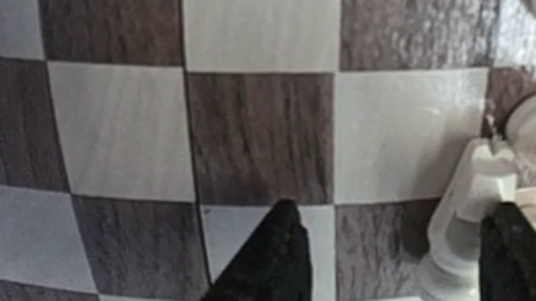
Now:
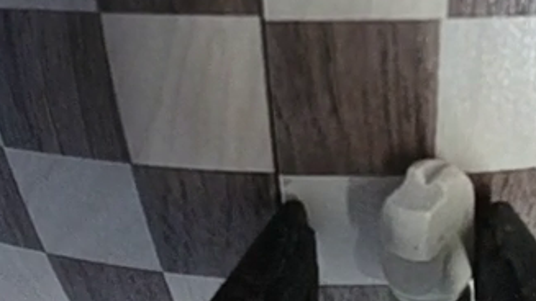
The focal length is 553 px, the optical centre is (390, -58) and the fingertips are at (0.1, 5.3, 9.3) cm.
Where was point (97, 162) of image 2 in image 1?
[41, 193]
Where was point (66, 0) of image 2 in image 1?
[17, 49]
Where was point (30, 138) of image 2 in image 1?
out of view
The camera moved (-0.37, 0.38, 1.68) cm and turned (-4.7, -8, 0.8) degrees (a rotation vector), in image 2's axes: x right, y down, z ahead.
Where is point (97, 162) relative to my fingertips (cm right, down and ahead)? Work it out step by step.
Same point in image 1: (41, 193)
Lens distortion: too large to triangulate
Depth ~ 8.9 cm
Right of the camera ~ -5.5 cm
Down from the camera ~ 4.2 cm
Offset = (right, down, depth) - fingertips = (-5.5, 4.2, 8.9) - (0.1, 5.3, 9.3) = (-5.6, -1.1, -0.4) cm
Would closing now pinch that exact spot? no
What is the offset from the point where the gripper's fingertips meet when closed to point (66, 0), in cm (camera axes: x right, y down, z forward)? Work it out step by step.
Same point in image 1: (17, 49)
Lens distortion: too large to triangulate
Depth ~ 8.1 cm
Right of the camera ~ -5.4 cm
Down from the camera ~ 1.0 cm
Offset = (right, down, depth) - fingertips = (-5.4, 1.0, 8.1) - (0.1, 5.3, 9.3) = (-5.5, -4.3, -1.2) cm
Would closing now pinch that exact spot? no
